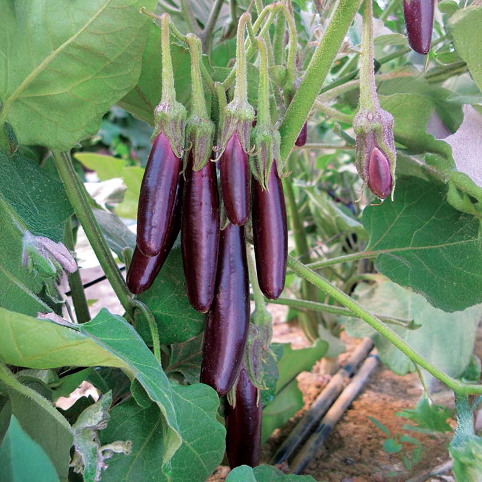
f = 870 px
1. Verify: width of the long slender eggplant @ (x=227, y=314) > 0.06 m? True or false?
false
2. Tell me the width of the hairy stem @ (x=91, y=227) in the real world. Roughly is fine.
around 0.01 m
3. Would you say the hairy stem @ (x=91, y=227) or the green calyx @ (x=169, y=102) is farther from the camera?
the hairy stem
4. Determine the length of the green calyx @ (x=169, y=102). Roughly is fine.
around 0.10 m
